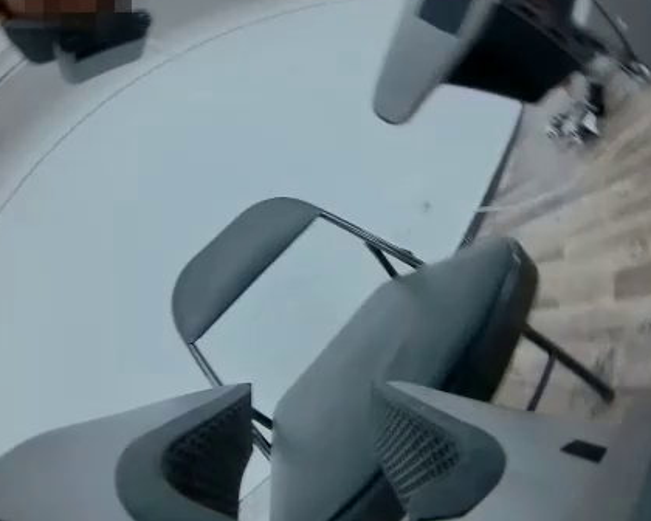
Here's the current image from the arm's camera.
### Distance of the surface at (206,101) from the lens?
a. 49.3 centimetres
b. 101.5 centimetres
b

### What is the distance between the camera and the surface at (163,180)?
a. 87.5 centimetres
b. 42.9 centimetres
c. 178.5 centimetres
a

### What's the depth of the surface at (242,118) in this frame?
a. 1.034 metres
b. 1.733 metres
a

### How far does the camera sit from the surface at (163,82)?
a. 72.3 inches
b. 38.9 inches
b

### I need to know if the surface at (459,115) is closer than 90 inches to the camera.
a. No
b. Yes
b

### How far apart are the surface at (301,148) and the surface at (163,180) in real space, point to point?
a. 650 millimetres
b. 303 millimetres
a

